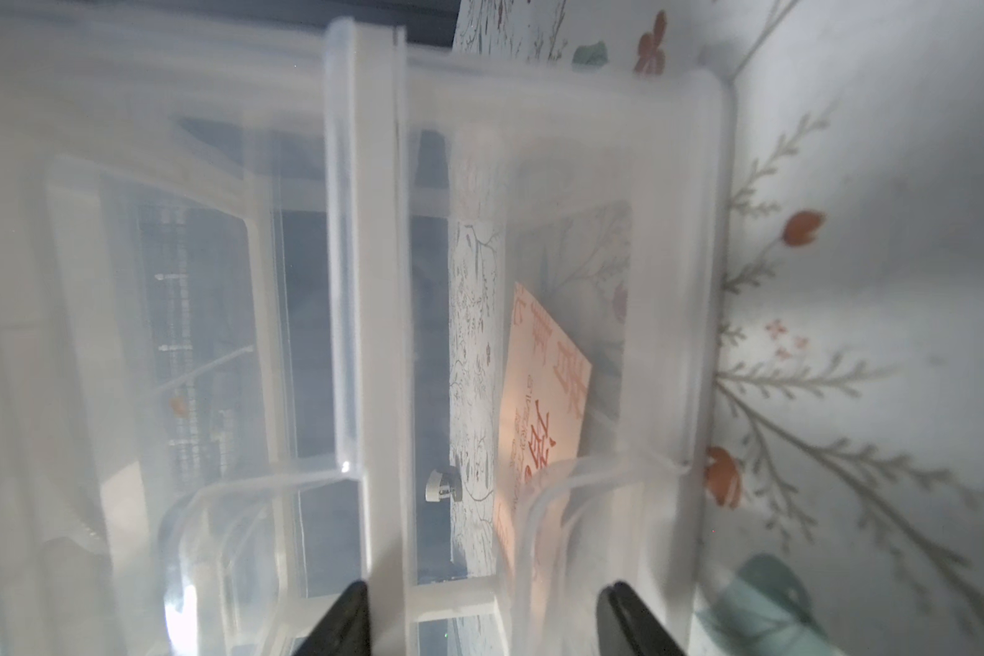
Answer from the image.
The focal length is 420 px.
Question: How far into the scene is the postcard at (544, 415), counting from the camera? No need to be exact.
Answer: 170 mm

Question: Exercise: find the lateral displacement from the fingertips to the postcard at (544, 415). No need to be exact.
Answer: Right by 20 mm

